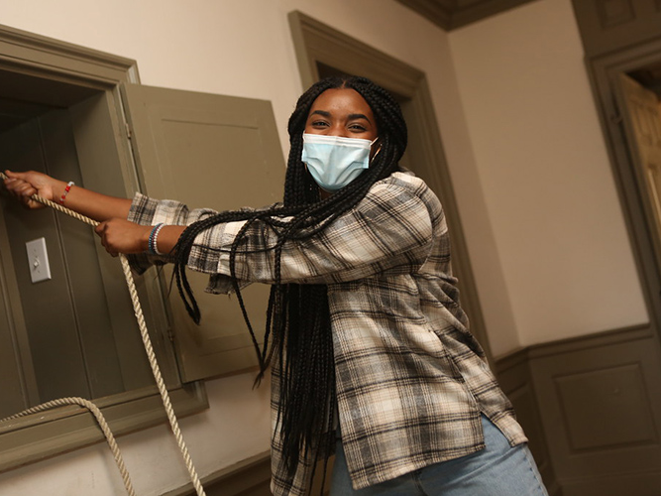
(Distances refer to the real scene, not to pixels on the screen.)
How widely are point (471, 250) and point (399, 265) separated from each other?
2.91 metres

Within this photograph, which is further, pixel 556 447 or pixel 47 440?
pixel 556 447

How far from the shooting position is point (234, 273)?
4.99 feet

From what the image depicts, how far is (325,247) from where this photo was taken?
1.50m

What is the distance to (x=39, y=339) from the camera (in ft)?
7.98

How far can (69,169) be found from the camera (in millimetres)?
2336

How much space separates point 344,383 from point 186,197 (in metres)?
0.97

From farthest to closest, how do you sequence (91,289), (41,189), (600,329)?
(600,329) > (91,289) > (41,189)

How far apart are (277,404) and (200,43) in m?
1.46

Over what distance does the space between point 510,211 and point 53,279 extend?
312cm

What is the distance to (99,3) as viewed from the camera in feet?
7.30

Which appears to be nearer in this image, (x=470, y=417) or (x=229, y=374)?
(x=470, y=417)

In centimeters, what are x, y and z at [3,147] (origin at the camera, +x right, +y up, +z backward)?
(-108, 33, -250)

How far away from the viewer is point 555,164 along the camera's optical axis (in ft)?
15.1

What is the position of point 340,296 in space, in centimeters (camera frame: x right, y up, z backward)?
(2, -10, -159)

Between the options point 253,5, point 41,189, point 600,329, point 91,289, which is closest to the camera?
point 41,189

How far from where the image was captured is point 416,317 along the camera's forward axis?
157cm

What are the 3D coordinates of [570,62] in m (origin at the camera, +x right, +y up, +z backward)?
(1.44, 1.11, -4.55)

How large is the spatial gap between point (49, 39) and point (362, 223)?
42.2 inches

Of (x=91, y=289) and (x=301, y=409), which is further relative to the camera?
(x=91, y=289)

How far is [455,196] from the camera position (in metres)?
4.35

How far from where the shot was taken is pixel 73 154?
2334 mm

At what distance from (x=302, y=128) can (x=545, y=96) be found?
3.17m
